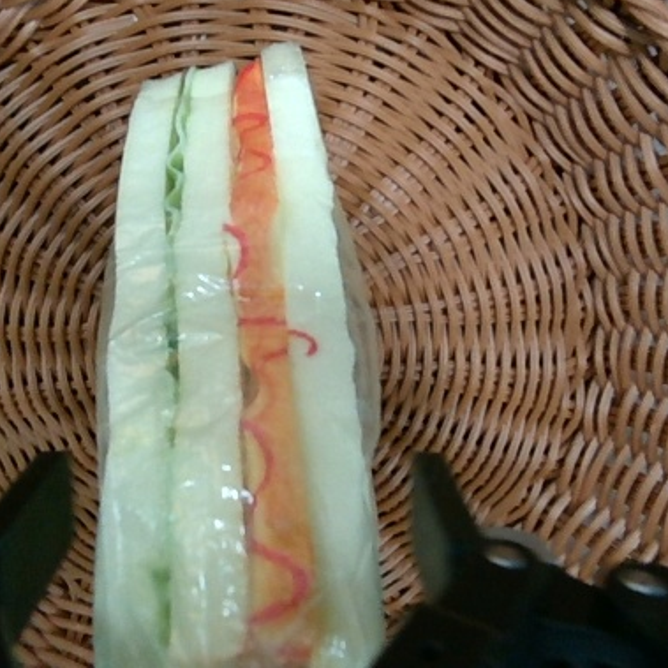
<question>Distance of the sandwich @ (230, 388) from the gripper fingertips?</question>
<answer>Roughly 4.4 cm</answer>
